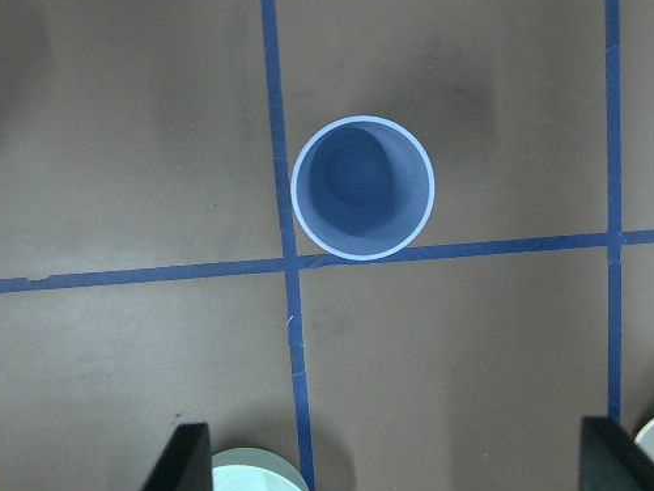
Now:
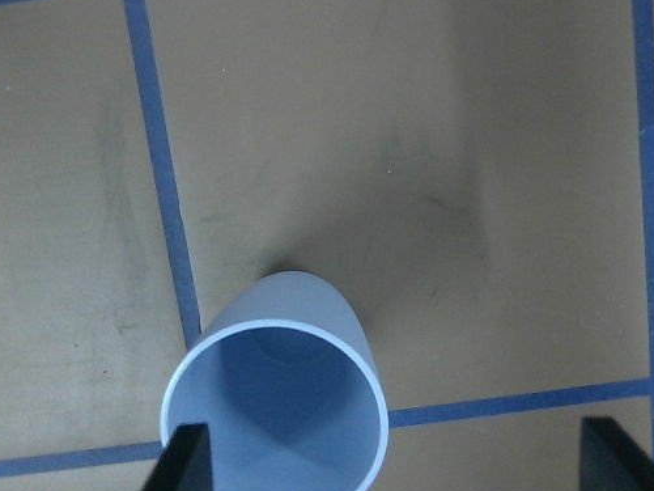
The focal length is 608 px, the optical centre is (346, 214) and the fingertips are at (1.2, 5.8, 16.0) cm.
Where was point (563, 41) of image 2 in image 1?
out of view
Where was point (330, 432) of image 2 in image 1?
[385, 228]
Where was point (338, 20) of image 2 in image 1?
out of view
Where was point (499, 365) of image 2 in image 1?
[500, 217]
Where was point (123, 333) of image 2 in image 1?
[232, 176]
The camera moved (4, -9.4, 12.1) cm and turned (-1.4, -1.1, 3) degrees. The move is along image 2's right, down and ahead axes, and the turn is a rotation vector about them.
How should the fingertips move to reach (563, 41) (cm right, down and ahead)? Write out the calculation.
Same point in image 1: out of view, so can't triangulate
Depth by eye: about 28.7 cm
Right of the camera = (x - centre x) * depth / focal length = (563 - 346) * 28.7 / 608 = 10.2 cm
Down from the camera = (y - centre y) * depth / focal length = (41 - 214) * 28.7 / 608 = -8.2 cm
From the fingertips = (right, down, depth) - fingertips = (10.2, -8.2, 28.7) - (1.2, 5.8, 16.0) = (9.0, -14.0, 12.7) cm
If I closed now, would that point be between the fingertips? no
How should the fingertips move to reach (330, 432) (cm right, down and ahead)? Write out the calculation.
Same point in image 1: (385, 228)
Lens distortion: small
With the camera's turn undone = (385, 228) rotated by (1.4, 1.1, -3) degrees = (397, 211)
Disparity in y = 211 - 432 = -221 px
Pixels from centre = 211 - 214 = -3 px
Depth = (focal length * move down - pixels from centre * move ahead) / disparity = (608 * (-9.4) - (-3) * 12.1) / (-221) = (-5715.2 - (-36.3)) / (-221) = -5678.9 / (-221) = 25.7 cm
Right of the camera = (x - centre x) * depth / focal length = (330 - 346) * 25.7 / 608 = -0.7 cm
Down from the camera = (y - centre y) * depth / focal length = (432 - 214) * 25.7 / 608 = 9.2 cm
From the fingertips = (right, down, depth) - fingertips = (-0.7, 9.2, 25.7) - (1.2, 5.8, 16.0) = (-1.9, 3.4, 9.7) cm
If I closed now, would that point be between the fingertips? no
